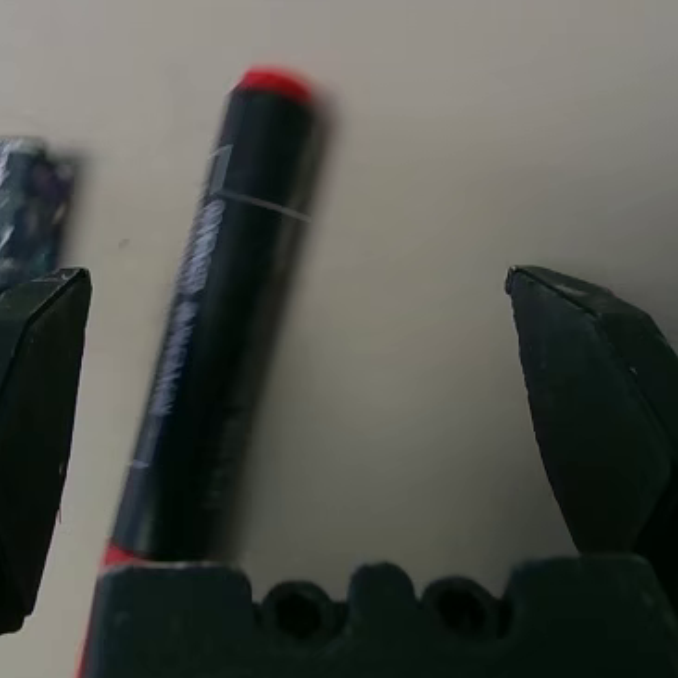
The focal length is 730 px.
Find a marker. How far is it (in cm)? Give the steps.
Pixel: (249, 217)
Opposite edges: (169, 310), (271, 339)
Size in pixels = √((271 − 169)² + (339 − 310)²) = 106 px
True size ≈ 2.1 cm
Depth = focal length × true size / size in pixels = 730 × 2.1 / 106 = 14.5 cm
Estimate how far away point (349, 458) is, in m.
0.136
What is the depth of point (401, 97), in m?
0.154
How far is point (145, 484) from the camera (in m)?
0.132
